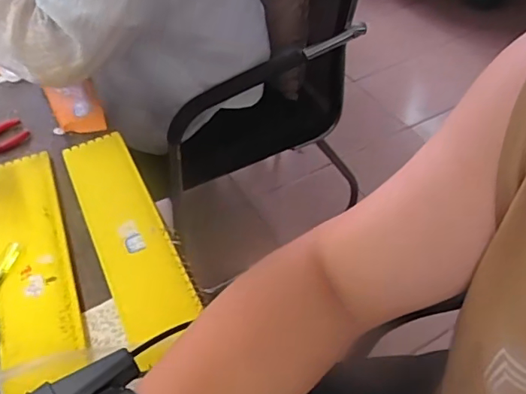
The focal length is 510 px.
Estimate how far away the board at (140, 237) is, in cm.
61.2
